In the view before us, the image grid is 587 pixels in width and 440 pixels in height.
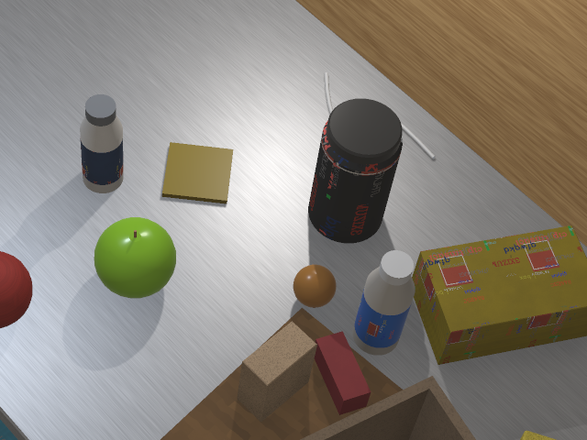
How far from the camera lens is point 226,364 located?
1.254 meters

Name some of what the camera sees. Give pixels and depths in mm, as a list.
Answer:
- jar (355,170): 1239 mm
- bottle (102,145): 1287 mm

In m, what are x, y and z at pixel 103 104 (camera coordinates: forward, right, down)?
(1.271, -0.186, -0.113)

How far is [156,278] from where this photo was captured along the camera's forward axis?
1.243 meters

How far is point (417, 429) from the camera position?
1180 millimetres

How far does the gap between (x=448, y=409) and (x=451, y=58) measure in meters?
0.594

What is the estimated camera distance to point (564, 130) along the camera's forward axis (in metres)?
1.499

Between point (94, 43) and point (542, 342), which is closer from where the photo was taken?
point (542, 342)

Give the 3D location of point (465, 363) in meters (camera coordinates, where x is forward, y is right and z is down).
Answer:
(1.281, 0.170, 0.142)

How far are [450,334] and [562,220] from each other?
422 mm

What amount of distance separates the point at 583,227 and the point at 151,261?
58.9cm

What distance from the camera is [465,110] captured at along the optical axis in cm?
161.9

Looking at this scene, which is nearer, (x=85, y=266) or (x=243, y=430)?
(x=243, y=430)

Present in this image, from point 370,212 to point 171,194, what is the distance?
0.211 m

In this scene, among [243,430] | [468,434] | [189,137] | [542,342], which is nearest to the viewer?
[468,434]

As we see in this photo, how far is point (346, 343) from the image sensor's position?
1244mm

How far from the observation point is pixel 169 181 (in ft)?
4.474

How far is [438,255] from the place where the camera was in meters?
1.272
